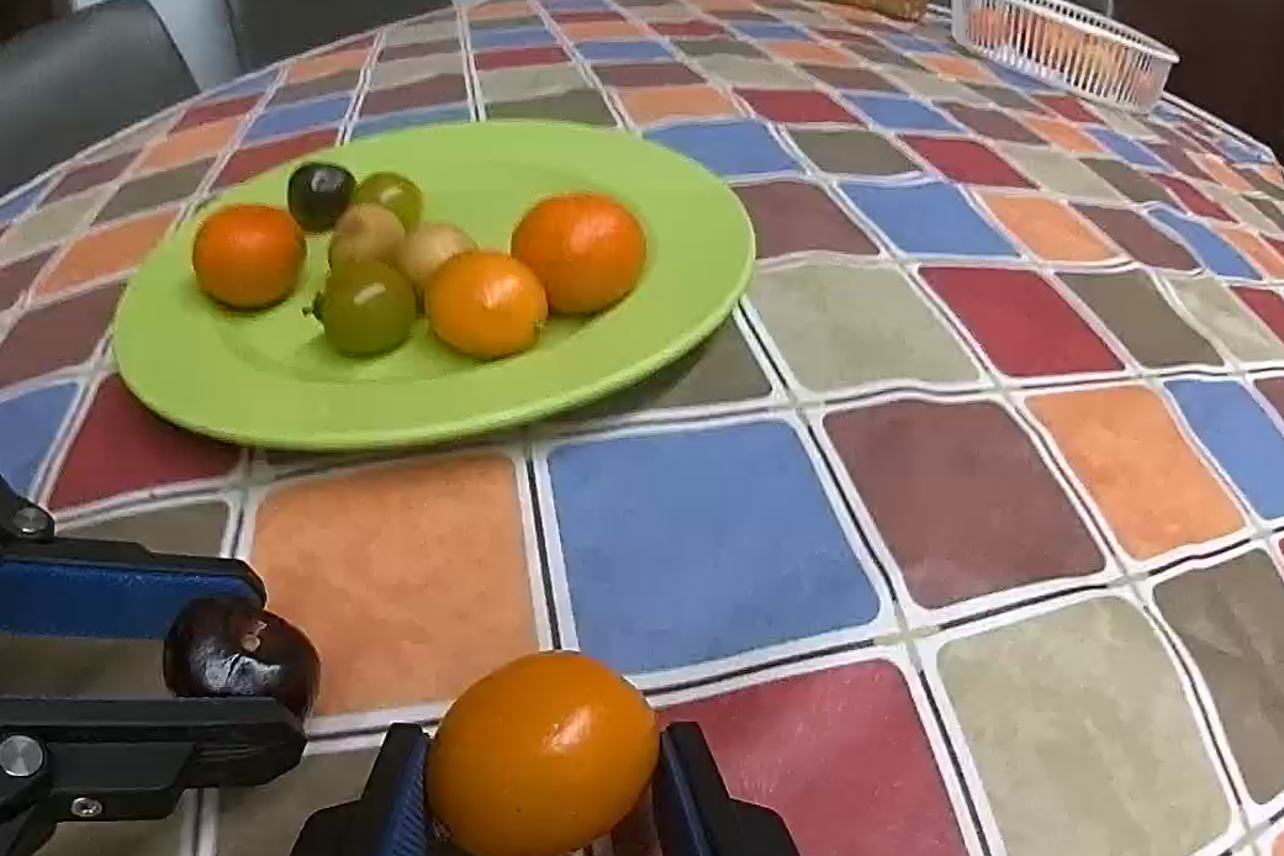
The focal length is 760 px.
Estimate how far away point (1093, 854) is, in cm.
11.4
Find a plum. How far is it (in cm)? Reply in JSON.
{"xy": [241, 661], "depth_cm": 12.2}
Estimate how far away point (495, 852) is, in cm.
11.1
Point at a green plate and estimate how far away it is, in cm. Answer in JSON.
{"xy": [655, 304], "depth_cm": 20.7}
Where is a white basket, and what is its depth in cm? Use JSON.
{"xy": [1062, 26], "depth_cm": 46.0}
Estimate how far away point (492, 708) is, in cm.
11.2
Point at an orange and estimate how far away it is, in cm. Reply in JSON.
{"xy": [542, 759], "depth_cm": 10.7}
